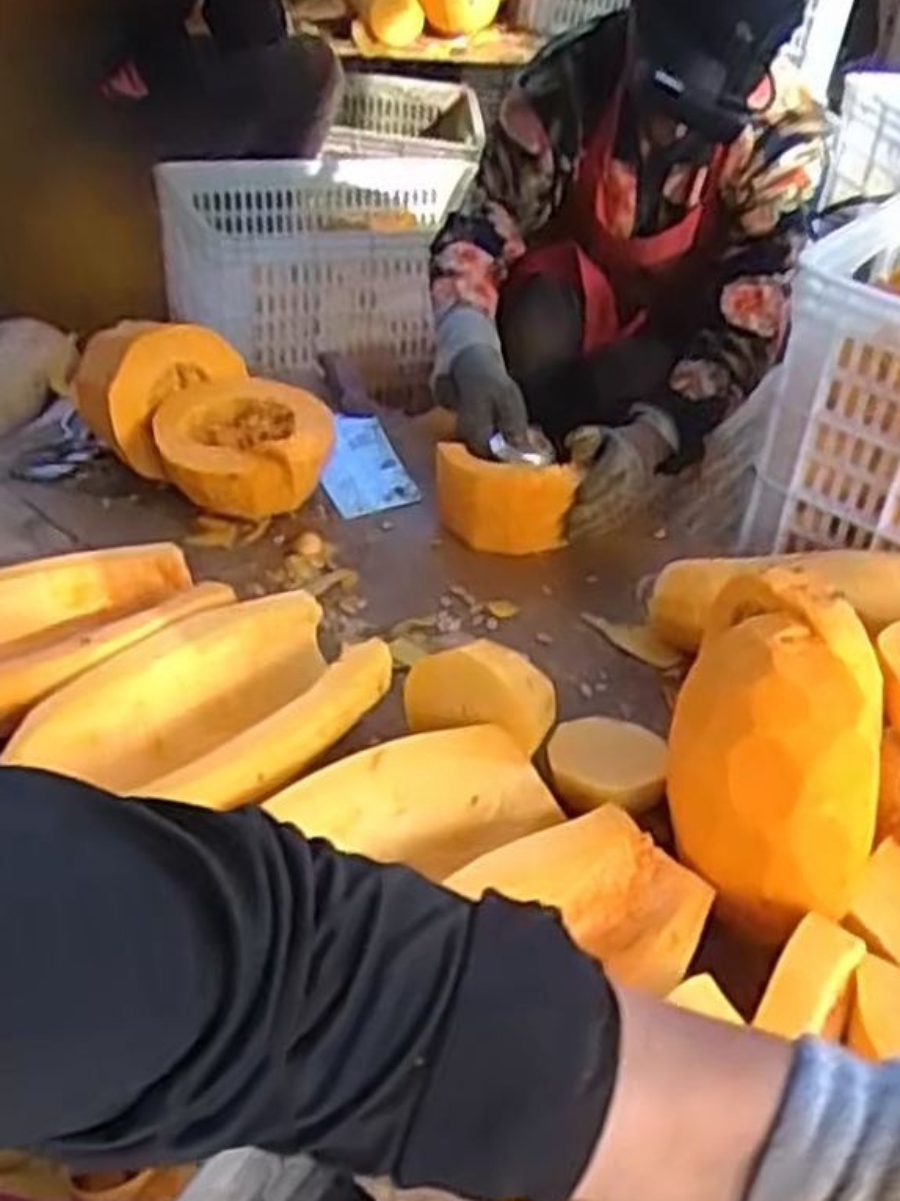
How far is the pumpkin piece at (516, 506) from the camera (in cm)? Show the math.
Endpoints: (434, 483), (579, 483)
Real span ≈ 13.0 cm
Apparent span = 579 - 434 = 145 px
Focal length ≈ 1150 px
Depth = focal length · real span / apparent span = 1150 · 13.0 / 145 = 103.1 cm
